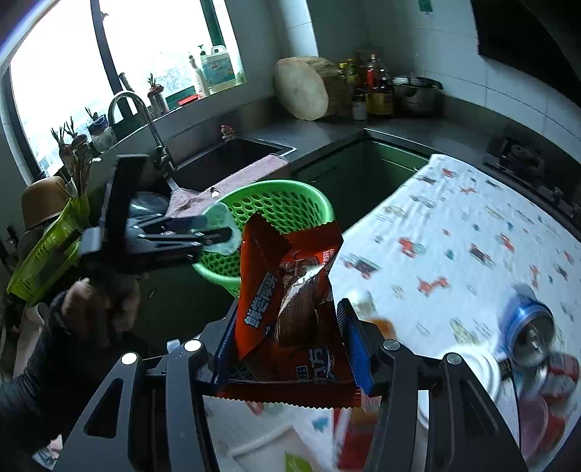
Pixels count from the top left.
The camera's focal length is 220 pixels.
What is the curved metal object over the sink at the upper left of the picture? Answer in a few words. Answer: A kitchen faucet
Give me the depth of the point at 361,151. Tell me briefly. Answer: Looks like 753 mm.
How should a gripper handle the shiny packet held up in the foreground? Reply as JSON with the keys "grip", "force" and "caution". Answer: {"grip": "pinch the wrapper between both fingers", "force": "light", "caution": "avoid crushing the contents or tearing the wrapper"}
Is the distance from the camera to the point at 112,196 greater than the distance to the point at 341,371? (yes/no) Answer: yes
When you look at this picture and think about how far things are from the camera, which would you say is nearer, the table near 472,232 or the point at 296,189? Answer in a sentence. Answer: The table near 472,232 sits closer.
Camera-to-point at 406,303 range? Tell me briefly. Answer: Somewhere near 248 mm.
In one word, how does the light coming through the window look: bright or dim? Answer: Bright
